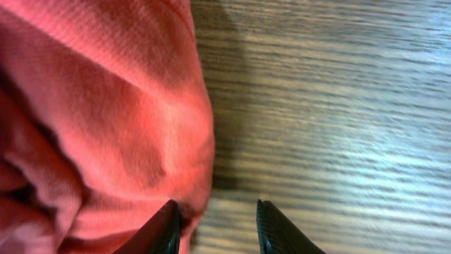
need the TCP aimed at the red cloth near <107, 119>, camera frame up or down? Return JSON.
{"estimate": "up"}
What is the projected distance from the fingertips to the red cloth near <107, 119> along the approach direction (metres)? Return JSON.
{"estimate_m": 0.007}
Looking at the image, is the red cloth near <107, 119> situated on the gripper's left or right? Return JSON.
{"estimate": "left"}
